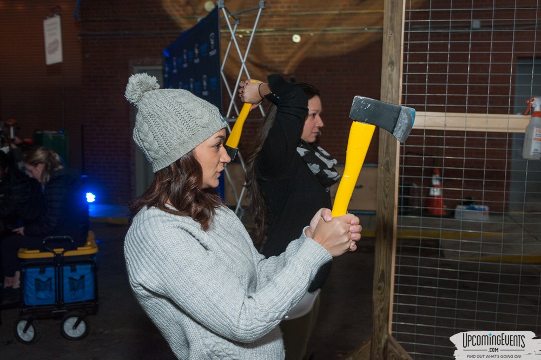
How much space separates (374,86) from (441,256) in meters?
3.47

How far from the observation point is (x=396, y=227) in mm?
2760

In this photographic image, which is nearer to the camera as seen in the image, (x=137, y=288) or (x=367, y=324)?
(x=137, y=288)

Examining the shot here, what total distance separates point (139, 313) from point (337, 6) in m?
6.31

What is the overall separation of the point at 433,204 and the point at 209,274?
8.11 metres

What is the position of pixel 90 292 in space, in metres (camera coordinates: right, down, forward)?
(-1.50, 0.93, 4.15)

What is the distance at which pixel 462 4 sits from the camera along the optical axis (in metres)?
8.12

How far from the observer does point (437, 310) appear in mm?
4840

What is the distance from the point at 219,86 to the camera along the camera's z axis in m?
4.91

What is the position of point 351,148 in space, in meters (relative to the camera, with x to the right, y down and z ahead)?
(0.24, -0.09, 1.47)

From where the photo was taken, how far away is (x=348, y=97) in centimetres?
896

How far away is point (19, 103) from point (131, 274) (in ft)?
34.5

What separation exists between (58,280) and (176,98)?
315 cm

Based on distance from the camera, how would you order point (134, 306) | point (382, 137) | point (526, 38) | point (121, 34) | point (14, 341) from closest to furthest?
point (382, 137), point (14, 341), point (134, 306), point (526, 38), point (121, 34)

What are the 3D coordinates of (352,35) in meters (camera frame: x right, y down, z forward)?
(1.44, -2.54, 8.81)

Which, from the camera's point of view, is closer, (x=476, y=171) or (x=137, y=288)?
(x=137, y=288)

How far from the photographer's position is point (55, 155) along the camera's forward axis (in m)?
4.43

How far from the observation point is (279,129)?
2.45m

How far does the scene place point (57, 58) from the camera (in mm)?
9906

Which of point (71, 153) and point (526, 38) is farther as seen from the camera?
point (71, 153)

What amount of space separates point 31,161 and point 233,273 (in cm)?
367

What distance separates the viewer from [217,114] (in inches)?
59.7

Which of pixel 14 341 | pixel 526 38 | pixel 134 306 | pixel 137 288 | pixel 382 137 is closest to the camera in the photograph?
pixel 137 288
